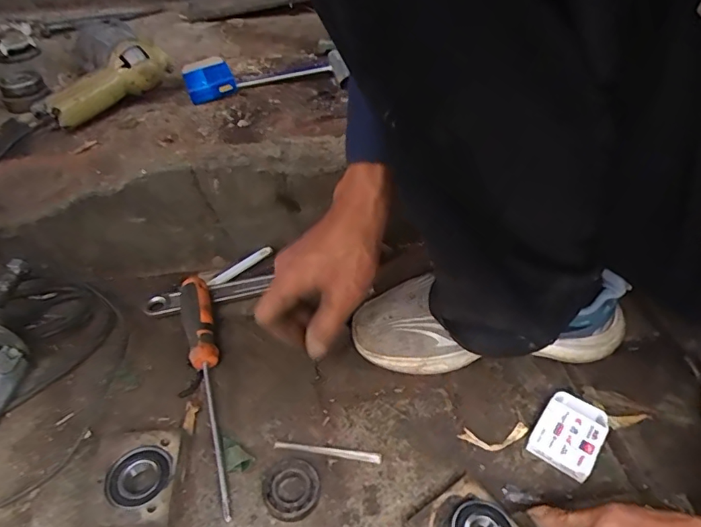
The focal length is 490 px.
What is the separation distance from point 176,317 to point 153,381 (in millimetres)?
82

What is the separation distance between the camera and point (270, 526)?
0.39 meters

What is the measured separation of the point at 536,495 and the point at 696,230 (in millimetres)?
239

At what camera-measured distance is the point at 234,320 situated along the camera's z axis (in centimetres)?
55.0

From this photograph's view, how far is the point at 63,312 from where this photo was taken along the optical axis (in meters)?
0.56

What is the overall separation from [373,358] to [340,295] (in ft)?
0.39

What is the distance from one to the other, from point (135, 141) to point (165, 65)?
0.347ft

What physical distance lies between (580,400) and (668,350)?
140 mm

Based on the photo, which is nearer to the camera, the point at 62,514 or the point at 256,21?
the point at 62,514

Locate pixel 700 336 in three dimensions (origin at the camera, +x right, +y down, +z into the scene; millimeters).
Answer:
(367, 77, 514)

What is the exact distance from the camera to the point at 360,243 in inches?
15.37

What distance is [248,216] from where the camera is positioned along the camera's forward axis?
1.866 ft

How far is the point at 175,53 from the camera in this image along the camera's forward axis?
2.311 feet

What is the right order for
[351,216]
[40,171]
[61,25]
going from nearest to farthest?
[351,216] < [40,171] < [61,25]

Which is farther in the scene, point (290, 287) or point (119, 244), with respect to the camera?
point (119, 244)

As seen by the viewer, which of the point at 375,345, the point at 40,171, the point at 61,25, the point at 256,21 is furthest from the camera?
the point at 61,25

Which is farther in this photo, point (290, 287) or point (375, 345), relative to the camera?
point (375, 345)

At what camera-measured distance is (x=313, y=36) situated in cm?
73.7

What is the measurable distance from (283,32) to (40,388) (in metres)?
0.58

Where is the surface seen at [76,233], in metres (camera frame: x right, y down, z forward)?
(-0.310, -0.034, 0.555)

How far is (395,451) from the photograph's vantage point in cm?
43.1

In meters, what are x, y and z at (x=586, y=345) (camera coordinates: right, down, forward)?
(0.236, 0.082, 0.491)

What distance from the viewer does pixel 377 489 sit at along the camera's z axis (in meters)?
0.41
